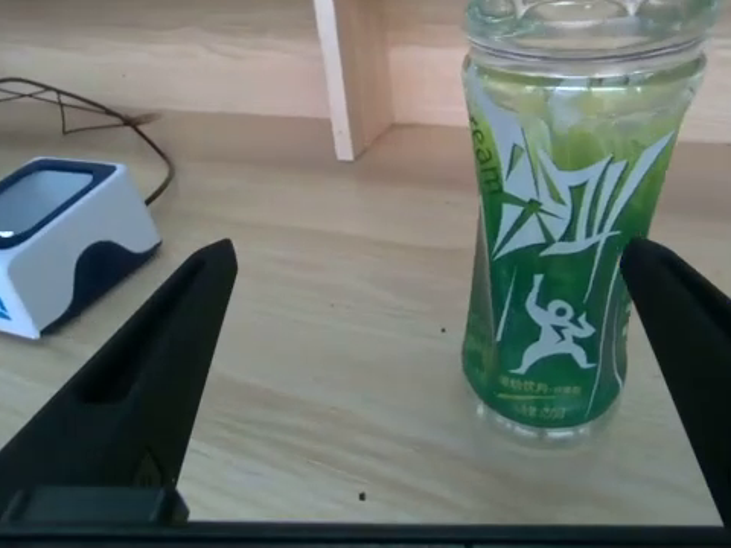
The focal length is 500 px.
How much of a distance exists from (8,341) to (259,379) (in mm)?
179

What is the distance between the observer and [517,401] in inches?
7.68

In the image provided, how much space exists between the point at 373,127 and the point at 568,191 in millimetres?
401

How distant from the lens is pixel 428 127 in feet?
1.72

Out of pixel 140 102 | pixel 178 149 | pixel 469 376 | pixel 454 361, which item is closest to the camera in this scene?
pixel 469 376

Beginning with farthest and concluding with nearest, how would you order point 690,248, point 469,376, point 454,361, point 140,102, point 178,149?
1. point 140,102
2. point 178,149
3. point 690,248
4. point 454,361
5. point 469,376

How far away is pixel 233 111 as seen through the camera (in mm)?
657

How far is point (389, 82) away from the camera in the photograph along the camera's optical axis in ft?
1.72

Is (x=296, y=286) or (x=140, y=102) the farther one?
(x=140, y=102)

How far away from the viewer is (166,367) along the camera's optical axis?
0.09 meters

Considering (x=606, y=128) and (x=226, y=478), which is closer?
(x=606, y=128)

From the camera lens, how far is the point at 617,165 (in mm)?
130

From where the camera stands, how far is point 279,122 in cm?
60.4

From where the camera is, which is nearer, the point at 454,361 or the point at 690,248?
the point at 454,361

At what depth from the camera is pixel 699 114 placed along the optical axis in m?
0.41

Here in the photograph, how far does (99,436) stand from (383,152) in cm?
44.7

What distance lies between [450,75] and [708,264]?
0.30 metres

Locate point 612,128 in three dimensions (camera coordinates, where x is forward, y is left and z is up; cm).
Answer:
(12.3, -6.4, 3.7)

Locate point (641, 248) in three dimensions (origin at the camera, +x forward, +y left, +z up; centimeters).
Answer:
(11.3, -6.5, 0.6)

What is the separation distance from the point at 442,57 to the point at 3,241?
1.287 ft

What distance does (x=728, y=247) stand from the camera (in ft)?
1.00

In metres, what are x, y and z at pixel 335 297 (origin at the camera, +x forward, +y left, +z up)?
(0.319, 0.019, -0.015)

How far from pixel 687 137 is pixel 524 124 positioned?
389 mm
